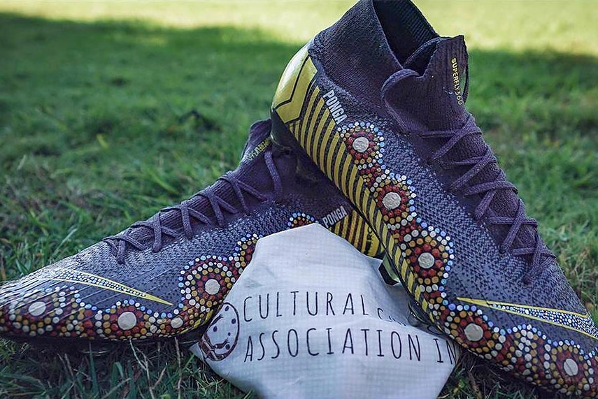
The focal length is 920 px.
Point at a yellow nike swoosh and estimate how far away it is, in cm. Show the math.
Location: (98, 284)
Endpoints: (38, 277), (171, 303)
Span in the image = sqrt((171 - 38)^2 + (303 - 277)^2) = 136 px
Actual span: about 8.0 cm
Distance = focal length * actual span / span in the image = 920 * 8.0 / 136 = 54.1 cm
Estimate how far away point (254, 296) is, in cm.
55.0
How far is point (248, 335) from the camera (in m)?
0.537
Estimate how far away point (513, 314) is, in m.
0.523
